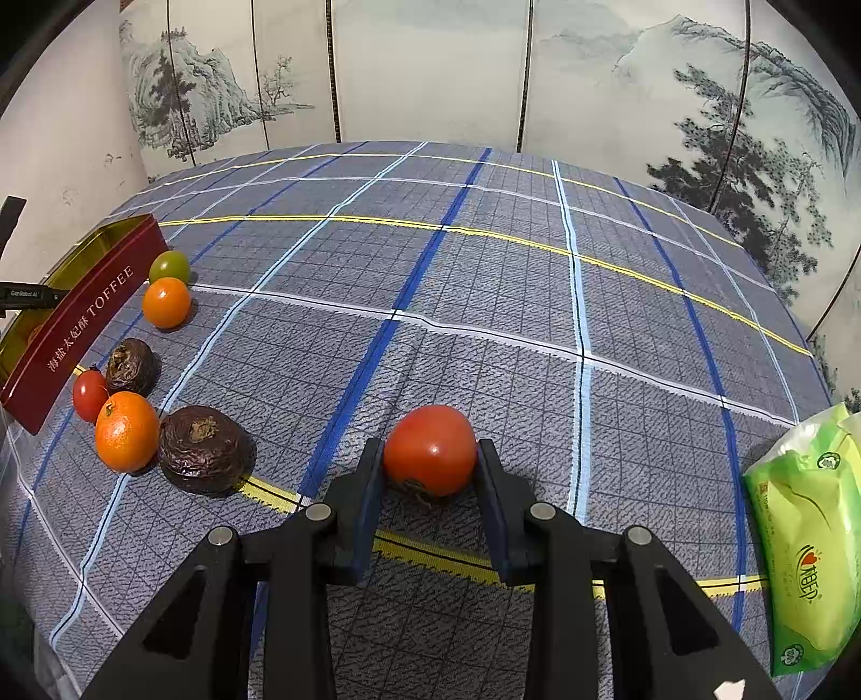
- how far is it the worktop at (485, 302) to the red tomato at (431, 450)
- 0.113 m
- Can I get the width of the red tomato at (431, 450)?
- 0.031 m
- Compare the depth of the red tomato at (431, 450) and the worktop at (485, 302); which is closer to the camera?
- The red tomato
